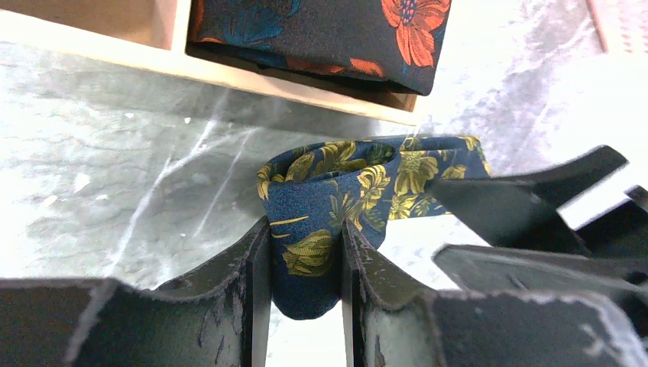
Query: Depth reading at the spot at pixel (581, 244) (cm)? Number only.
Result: 20.5
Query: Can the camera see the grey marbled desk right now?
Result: yes
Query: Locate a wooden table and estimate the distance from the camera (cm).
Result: not found
